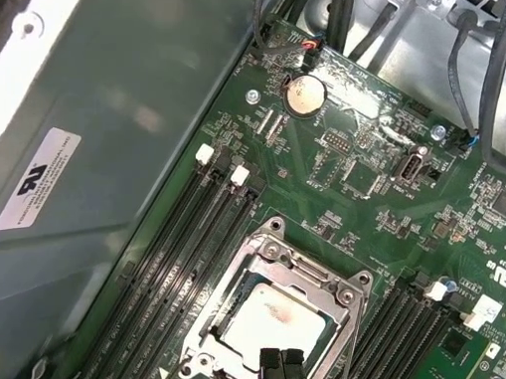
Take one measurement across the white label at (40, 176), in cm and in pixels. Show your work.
Real span ≈ 3.0 cm
Endpoints: (11, 228), (66, 131)
Span in pixels = √((66 - 11)² + (228 - 131)²) = 112 px
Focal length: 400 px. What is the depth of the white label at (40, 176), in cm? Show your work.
Distance from the camera = focal length × real span / span in pixels = 400 × 3.0 / 112 = 10.7 cm
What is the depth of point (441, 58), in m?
0.22
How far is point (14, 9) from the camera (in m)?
0.06
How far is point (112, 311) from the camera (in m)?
0.21
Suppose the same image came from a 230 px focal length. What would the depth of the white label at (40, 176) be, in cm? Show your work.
Distance from the camera = focal length × real span / span in pixels = 230 × 3.0 / 112 = 6.2 cm
